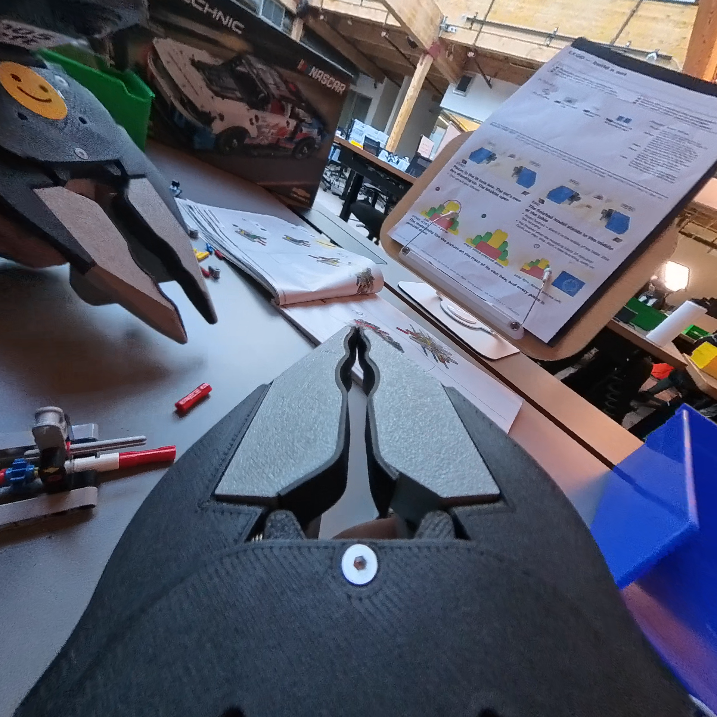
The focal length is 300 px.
Operator: At what distance from the camera does pixel (610, 508) appear?
Robot: Its depth is about 254 millimetres.
Operator: Which one is less deep in the scene, pixel (204, 249) or pixel (668, 107)?
Robot: Pixel (204, 249) is closer.
Operator: Please report the distance between the lens and pixel (620, 214).
Robot: Estimated at 386 millimetres.
